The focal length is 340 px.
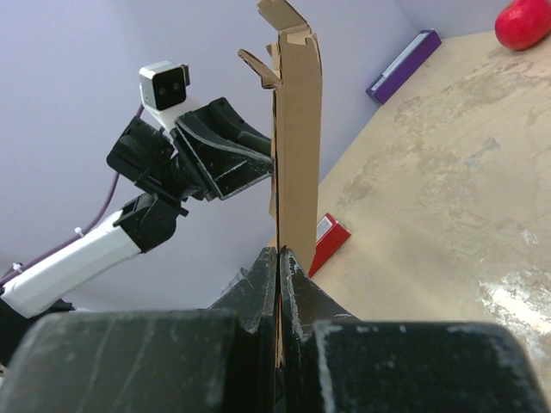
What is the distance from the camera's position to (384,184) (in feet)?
2.12

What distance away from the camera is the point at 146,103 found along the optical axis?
368 mm

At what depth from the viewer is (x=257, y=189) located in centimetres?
82.8

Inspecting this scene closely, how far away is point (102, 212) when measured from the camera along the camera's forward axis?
2.316ft

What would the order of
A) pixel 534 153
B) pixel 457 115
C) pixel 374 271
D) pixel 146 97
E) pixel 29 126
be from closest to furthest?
1. pixel 146 97
2. pixel 534 153
3. pixel 374 271
4. pixel 457 115
5. pixel 29 126

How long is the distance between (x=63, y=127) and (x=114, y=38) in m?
0.20

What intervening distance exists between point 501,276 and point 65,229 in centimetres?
80.6

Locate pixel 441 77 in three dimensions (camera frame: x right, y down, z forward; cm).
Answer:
(32.8, -27.6, 69.3)

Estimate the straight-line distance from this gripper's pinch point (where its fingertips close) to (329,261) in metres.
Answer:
0.51

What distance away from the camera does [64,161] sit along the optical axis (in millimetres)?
687

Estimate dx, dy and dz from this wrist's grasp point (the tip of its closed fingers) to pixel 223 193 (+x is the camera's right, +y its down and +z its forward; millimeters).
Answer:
(-62, -38, 213)

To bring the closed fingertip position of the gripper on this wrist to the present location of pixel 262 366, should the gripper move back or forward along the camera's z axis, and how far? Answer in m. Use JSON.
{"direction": "back", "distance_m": 0.096}

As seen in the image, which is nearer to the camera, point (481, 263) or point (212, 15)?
point (481, 263)

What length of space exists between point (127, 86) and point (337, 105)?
1.534ft

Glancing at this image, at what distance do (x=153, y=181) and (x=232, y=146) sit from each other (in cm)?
13.0

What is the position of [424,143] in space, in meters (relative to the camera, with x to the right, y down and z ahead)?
(0.262, -0.127, 0.624)

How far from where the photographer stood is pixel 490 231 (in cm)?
43.4

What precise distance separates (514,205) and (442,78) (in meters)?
0.37

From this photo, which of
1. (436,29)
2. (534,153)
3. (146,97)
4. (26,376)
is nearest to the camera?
(26,376)

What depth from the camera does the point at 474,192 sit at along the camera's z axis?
48.3cm

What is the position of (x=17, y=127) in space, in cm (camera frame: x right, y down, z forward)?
(-50.9, -16.2, 64.4)

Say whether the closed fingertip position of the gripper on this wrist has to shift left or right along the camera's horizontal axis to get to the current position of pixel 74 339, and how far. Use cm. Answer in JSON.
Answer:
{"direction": "left", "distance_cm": 1.8}

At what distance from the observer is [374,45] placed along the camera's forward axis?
79.9cm

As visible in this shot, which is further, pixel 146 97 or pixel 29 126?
pixel 29 126

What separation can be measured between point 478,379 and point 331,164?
84.8cm

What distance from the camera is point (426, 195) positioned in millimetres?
550

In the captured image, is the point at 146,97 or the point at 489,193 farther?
the point at 489,193
